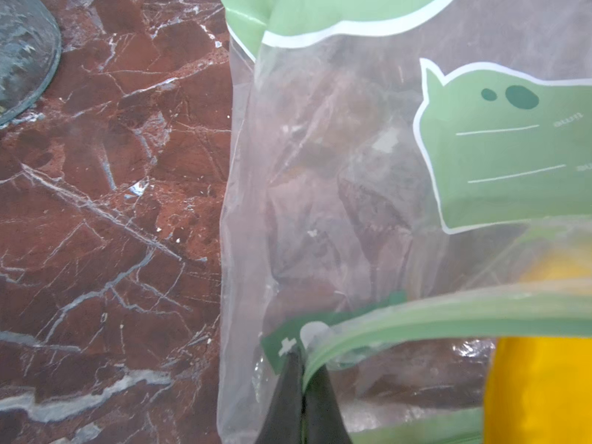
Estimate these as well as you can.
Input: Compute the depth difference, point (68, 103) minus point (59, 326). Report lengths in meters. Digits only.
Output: 0.036
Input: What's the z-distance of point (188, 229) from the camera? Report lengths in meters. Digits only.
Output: 0.167
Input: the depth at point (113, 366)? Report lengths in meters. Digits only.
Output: 0.152
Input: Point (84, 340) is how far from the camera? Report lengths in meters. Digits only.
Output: 0.157
